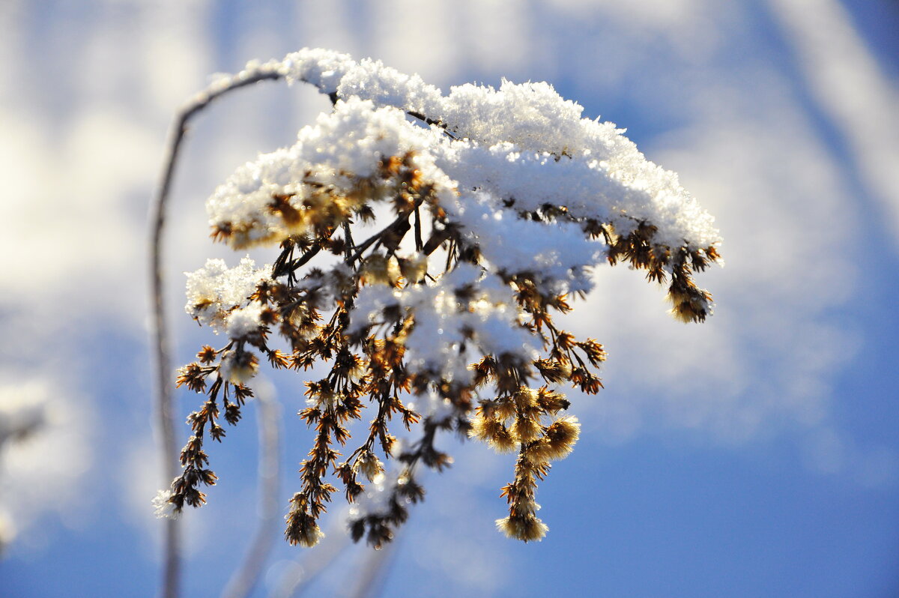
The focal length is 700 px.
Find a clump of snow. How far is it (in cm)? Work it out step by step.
Pixel: (529, 145)
Edges: (295, 52), (712, 221)
Span in the image = √((712 - 295)² + (221 - 52)²) = 450 px
Physical span ≈ 8.0 cm
Depth = focal length × physical span / span in the image = 700 × 8.0 / 450 = 12.4 cm
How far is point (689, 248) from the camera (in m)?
0.114
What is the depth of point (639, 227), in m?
0.113
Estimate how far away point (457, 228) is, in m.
0.101
